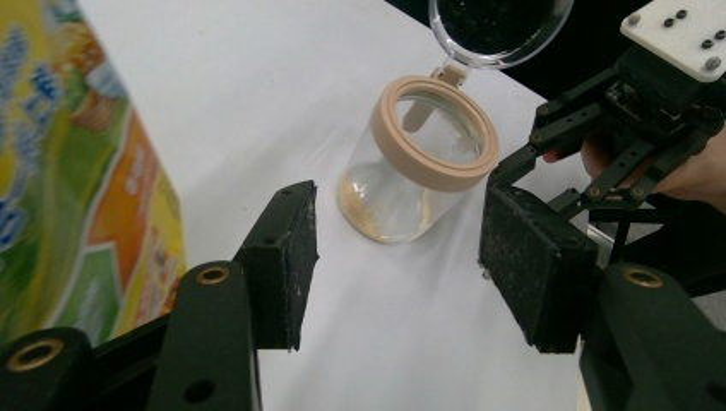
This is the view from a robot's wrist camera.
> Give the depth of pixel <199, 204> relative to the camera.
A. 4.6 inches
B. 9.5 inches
B. 9.5 inches
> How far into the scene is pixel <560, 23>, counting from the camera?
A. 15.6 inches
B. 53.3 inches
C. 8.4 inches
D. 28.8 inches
C. 8.4 inches
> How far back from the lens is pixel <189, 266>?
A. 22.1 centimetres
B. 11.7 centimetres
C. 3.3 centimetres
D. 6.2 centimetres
A. 22.1 centimetres
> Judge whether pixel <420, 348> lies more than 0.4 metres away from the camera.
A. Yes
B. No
B. No
